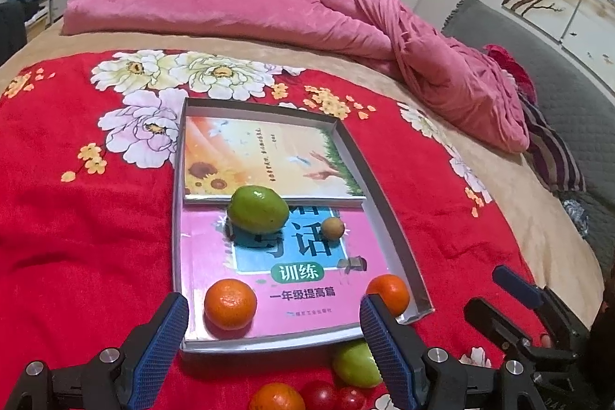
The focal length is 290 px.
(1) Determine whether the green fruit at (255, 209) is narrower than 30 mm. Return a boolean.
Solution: False
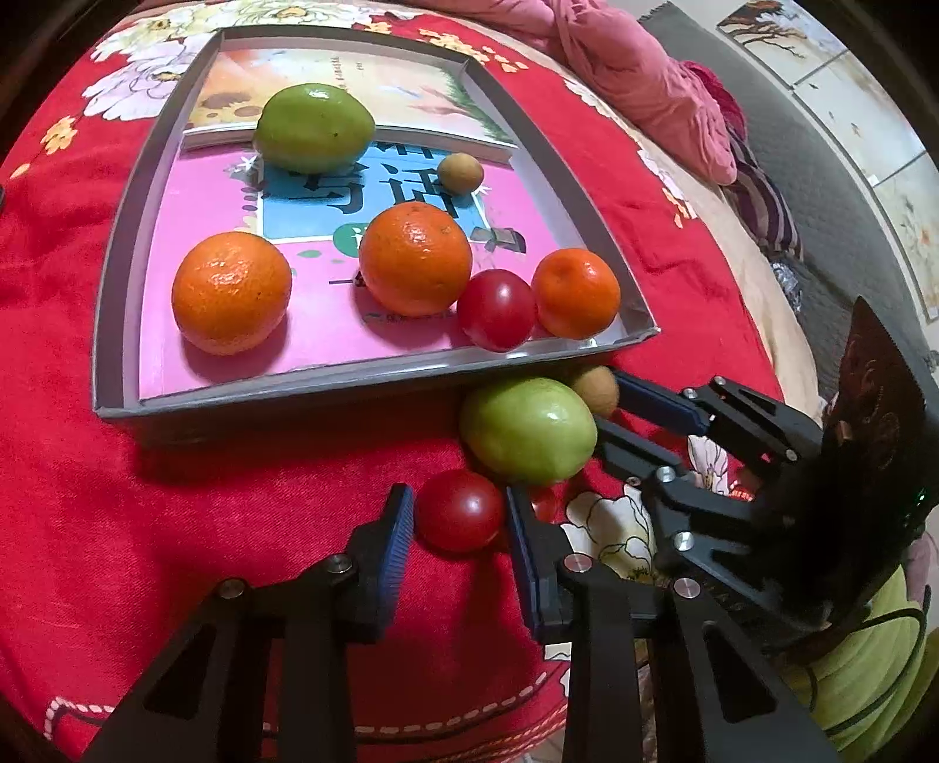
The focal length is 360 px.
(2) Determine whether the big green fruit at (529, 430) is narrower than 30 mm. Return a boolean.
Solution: False
